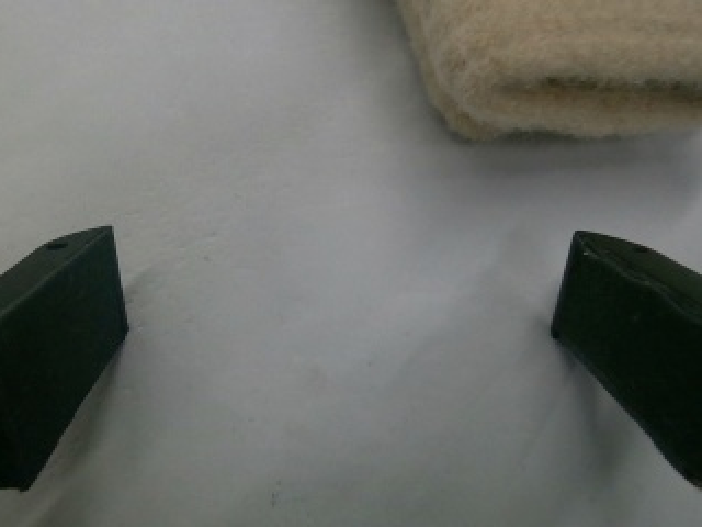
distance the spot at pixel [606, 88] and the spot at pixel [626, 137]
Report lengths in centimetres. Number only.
3.9
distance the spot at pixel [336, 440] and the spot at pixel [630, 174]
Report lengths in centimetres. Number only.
9.7
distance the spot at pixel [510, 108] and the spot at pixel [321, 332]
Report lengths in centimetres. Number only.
5.8
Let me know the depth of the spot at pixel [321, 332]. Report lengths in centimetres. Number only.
9.8
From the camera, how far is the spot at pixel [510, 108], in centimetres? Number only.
9.5
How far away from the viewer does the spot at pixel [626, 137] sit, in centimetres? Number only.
12.9
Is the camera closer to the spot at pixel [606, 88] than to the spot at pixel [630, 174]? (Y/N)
Y
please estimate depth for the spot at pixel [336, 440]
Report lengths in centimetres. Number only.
8.9
